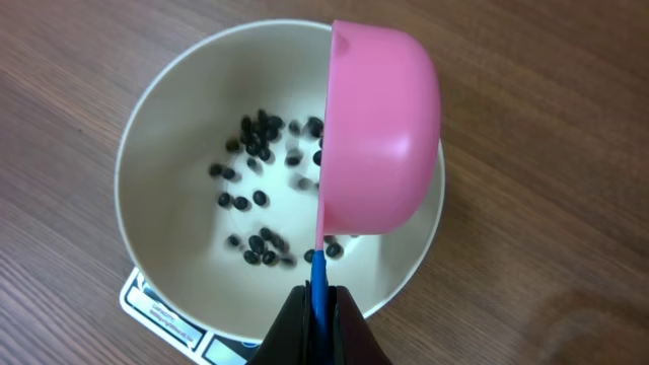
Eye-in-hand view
**Question:** Straight-line distance, gripper fingertips to the round plain white bowl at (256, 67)?
**Answer:** I estimate 162 millimetres.

**Question:** How far must I push the gripper forward so the fingertips line up with the pink scoop?
**Answer:** About 15 millimetres.

**Question:** Left or right: which way must the jaws travel to line up with the scale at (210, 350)?
**Answer:** I'm going with left.

**Question:** How far ahead of the fingertips is the scale, measured along the gripper's pointing direction?
**Answer:** I'd say 90 millimetres.

